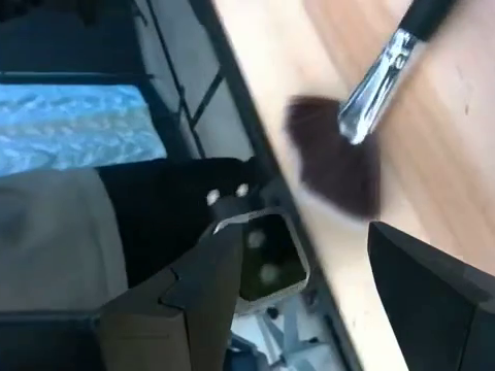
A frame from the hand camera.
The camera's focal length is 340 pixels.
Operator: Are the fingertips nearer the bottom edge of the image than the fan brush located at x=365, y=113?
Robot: yes
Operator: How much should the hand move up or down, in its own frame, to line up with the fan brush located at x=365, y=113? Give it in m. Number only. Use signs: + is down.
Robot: -0.03
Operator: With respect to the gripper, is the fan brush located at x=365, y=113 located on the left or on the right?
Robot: right
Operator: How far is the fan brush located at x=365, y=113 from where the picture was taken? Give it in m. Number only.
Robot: 0.13
